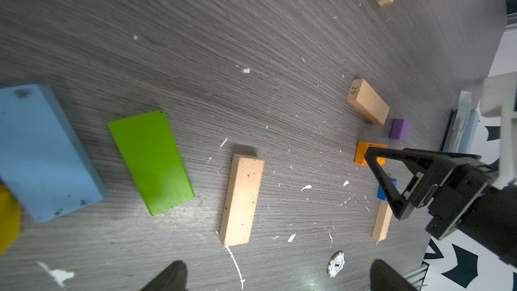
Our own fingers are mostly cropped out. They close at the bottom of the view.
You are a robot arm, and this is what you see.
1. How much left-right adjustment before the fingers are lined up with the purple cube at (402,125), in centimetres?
right: 19.8 cm
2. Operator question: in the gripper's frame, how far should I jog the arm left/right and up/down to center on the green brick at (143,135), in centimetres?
left: 7.8 cm; up: 5.0 cm
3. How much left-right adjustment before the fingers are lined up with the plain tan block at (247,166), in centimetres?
left: 2.1 cm
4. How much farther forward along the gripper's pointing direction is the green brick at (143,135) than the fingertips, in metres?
roughly 0.049 m
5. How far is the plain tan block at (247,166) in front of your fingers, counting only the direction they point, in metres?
roughly 0.081 m
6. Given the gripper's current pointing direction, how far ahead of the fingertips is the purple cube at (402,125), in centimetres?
roughly 22.1 cm
